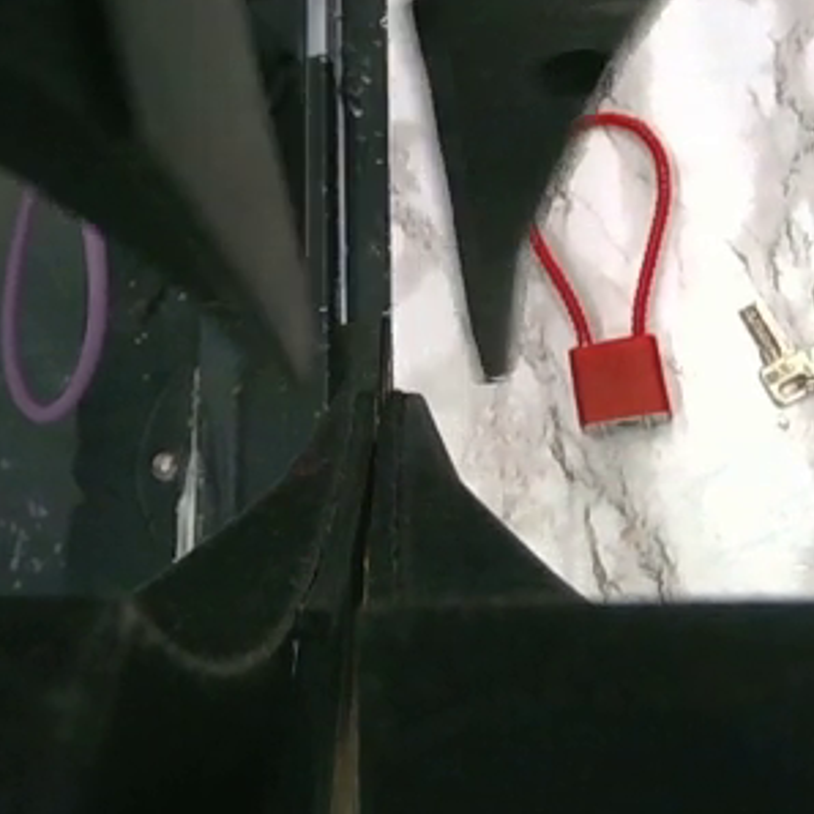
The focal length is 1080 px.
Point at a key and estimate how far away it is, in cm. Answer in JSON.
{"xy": [788, 375], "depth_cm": 38.8}
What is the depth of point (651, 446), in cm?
39.8
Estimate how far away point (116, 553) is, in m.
0.456
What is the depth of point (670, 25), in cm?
46.5
